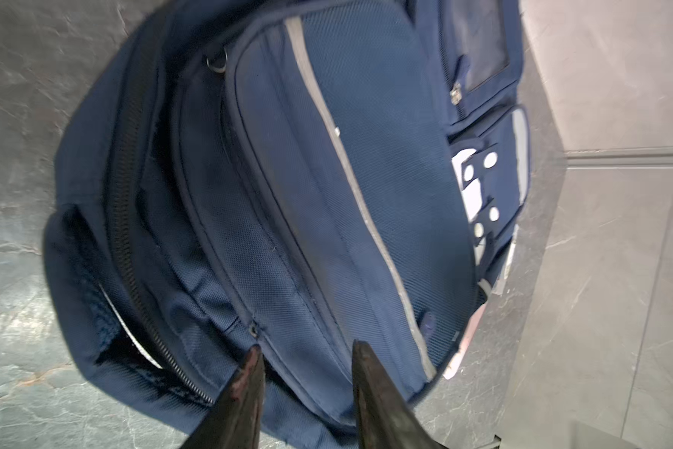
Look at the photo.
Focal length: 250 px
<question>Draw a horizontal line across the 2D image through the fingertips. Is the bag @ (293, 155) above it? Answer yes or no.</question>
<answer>Yes</answer>
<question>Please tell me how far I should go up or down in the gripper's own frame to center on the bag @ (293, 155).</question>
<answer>Up by 0.055 meters</answer>
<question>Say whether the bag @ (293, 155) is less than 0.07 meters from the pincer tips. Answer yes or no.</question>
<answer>No</answer>
